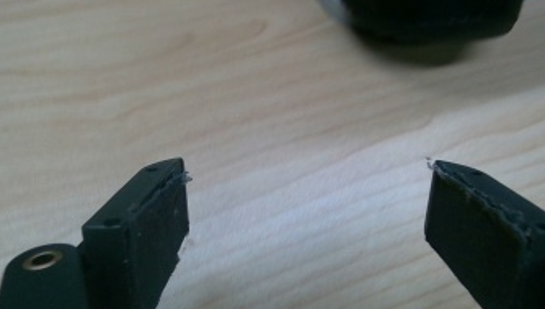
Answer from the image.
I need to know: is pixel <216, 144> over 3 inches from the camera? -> yes
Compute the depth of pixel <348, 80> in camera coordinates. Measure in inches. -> 7.2 inches
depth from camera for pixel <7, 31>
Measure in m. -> 0.187 meters
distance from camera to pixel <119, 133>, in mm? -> 155 millimeters
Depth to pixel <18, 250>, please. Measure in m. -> 0.124 meters
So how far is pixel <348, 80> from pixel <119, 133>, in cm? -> 11.3 centimeters
